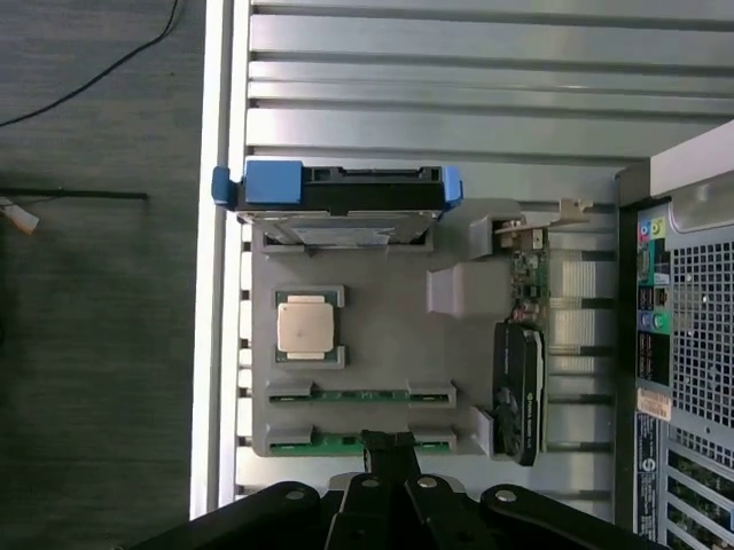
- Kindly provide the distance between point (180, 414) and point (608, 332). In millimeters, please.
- 1129 millimetres.
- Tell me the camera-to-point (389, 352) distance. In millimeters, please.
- 363 millimetres.
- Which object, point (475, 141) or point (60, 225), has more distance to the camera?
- Point (60, 225).
